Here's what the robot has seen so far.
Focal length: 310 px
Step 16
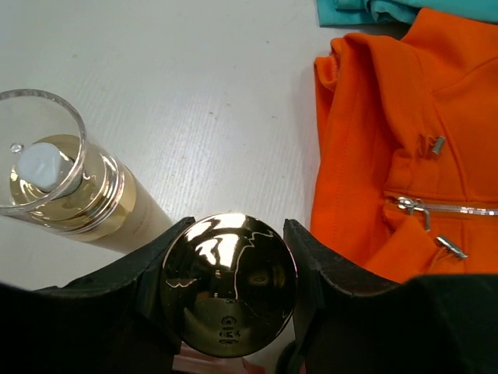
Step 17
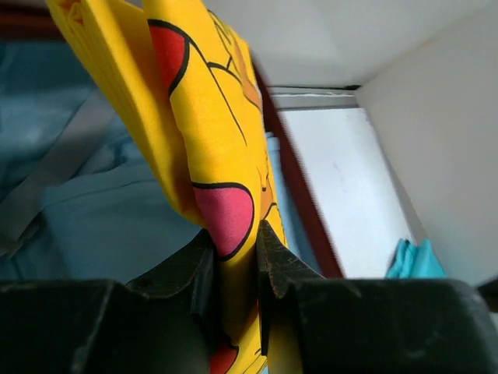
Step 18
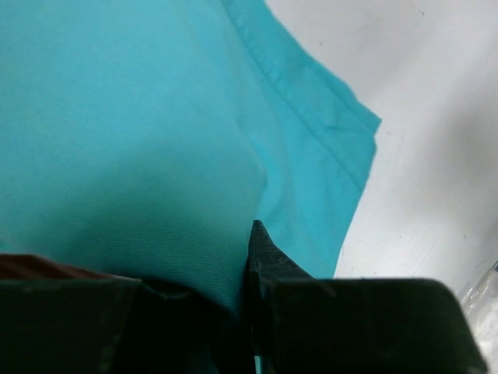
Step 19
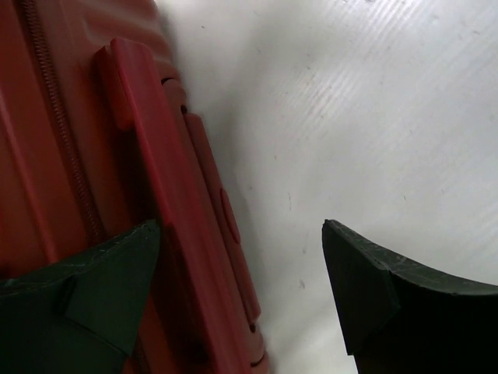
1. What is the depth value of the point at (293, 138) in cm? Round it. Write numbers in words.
twenty-one centimetres
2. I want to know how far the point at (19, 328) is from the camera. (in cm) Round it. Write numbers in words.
six centimetres
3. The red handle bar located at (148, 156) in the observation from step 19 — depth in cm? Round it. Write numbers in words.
fifteen centimetres
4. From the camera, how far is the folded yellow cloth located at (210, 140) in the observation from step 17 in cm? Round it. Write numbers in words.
nine centimetres
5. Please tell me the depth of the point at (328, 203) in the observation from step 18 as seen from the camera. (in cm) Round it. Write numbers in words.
thirty centimetres
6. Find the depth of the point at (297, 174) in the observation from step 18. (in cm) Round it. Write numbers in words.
twenty-nine centimetres
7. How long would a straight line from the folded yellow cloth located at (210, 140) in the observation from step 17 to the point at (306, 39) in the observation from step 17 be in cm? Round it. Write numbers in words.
thirty-nine centimetres
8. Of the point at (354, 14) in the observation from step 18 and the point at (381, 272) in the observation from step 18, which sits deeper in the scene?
the point at (381, 272) in the observation from step 18
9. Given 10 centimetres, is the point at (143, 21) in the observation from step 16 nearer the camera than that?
no
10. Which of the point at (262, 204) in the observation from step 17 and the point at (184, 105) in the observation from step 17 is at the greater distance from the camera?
the point at (262, 204) in the observation from step 17
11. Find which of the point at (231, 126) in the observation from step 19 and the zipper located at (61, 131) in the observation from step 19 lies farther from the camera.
the point at (231, 126) in the observation from step 19
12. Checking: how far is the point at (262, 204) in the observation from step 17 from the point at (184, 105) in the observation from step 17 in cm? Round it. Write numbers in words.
six centimetres
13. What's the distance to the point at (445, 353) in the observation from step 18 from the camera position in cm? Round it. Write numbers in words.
three centimetres
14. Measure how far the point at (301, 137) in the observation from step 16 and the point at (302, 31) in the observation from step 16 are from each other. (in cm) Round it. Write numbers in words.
twelve centimetres
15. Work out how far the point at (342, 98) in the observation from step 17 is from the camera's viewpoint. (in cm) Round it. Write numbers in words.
seventy-five centimetres
